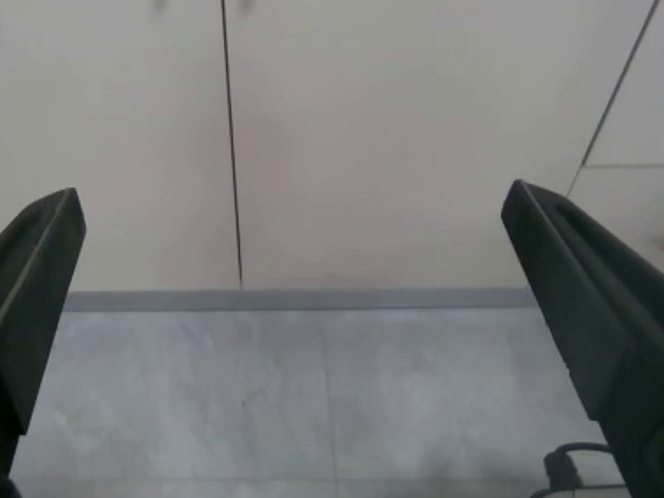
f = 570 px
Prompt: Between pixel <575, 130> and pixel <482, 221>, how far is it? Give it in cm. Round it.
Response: Estimated: 16 cm.

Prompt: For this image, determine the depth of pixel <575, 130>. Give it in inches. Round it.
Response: 27 in or so.

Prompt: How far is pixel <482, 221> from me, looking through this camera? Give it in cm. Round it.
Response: Maybe 80 cm.

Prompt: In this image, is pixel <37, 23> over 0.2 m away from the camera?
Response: Yes

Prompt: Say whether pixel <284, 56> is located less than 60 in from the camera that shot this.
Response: Yes

